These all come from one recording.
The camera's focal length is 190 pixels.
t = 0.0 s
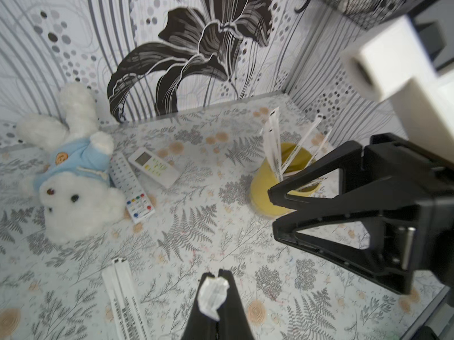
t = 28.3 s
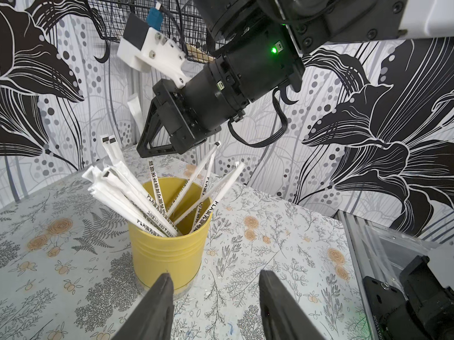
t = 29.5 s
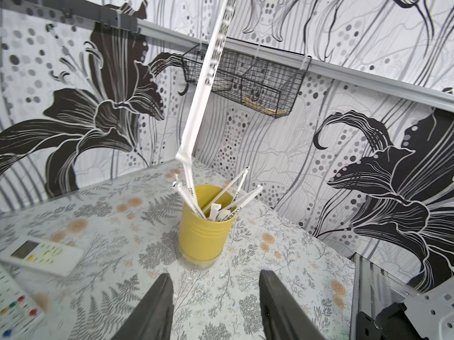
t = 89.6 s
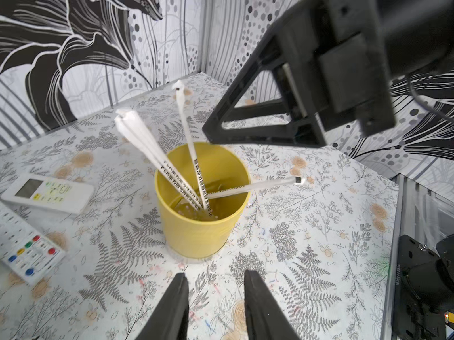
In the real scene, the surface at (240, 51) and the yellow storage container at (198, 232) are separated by 0.631m, point to point.
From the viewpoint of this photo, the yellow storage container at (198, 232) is 0.207m away.
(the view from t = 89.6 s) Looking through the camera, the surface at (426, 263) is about 0.356m away.
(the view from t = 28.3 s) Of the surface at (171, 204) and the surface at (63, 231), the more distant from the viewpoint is the surface at (63, 231).
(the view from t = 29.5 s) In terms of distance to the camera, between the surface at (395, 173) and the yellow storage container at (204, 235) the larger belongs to the surface at (395, 173).
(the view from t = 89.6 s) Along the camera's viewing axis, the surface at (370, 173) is 0.554m out.
